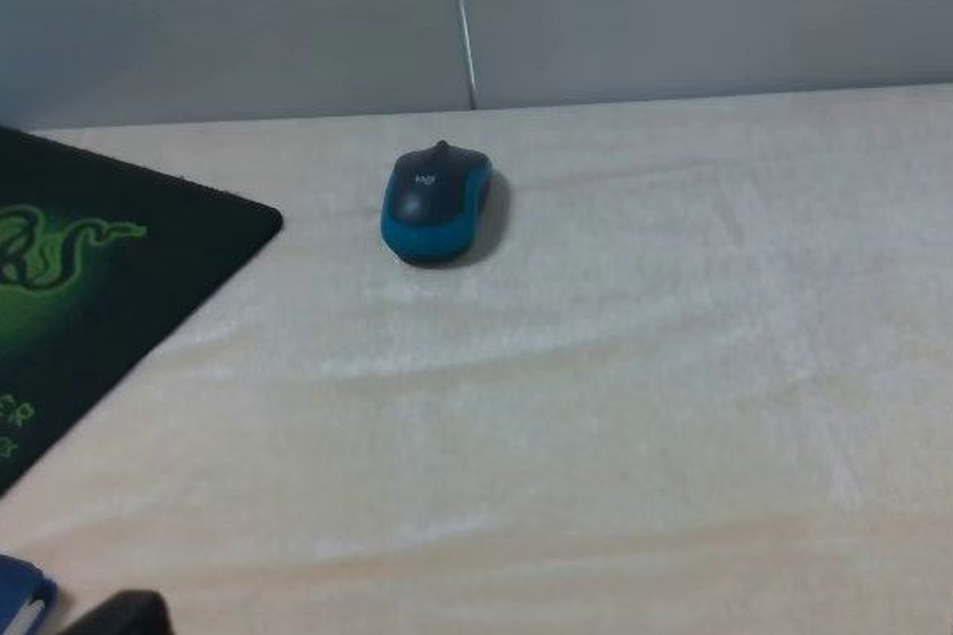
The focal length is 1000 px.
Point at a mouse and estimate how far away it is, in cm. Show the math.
Pixel: (436, 187)
Edge pixels: (386, 190), (478, 217)
Size in the image = √((478 - 386)² + (217 - 190)²) = 96 px
Real size ≈ 5.4 cm
Depth = focal length · real size / size in the image = 1000 · 5.4 / 96 = 56.2 cm
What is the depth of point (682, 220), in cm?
57.5
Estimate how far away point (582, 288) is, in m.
0.542
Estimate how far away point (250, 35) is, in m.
0.643
